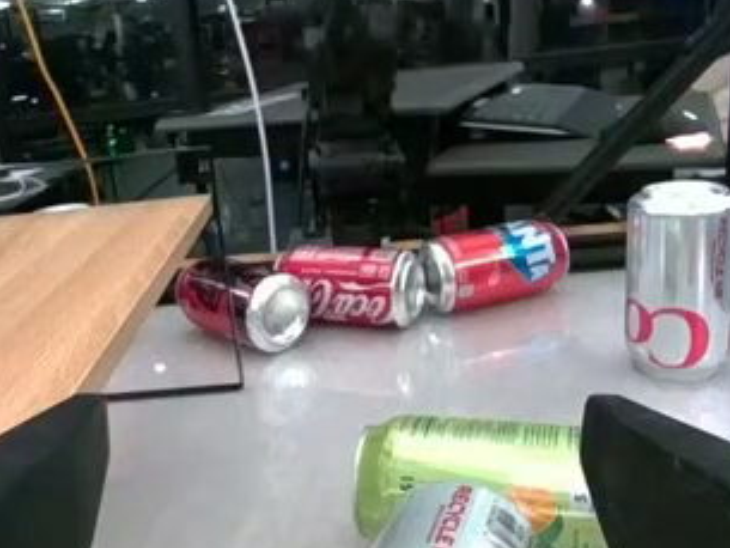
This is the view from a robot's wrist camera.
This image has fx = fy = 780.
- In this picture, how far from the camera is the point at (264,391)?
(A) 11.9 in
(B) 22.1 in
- B
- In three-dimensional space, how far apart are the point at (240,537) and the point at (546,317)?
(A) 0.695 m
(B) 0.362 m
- B
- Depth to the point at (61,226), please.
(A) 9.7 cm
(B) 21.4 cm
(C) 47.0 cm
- C
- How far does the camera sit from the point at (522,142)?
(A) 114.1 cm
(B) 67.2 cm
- A
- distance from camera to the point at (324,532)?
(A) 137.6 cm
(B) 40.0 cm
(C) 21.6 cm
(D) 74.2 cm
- B
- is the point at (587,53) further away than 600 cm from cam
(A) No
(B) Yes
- A
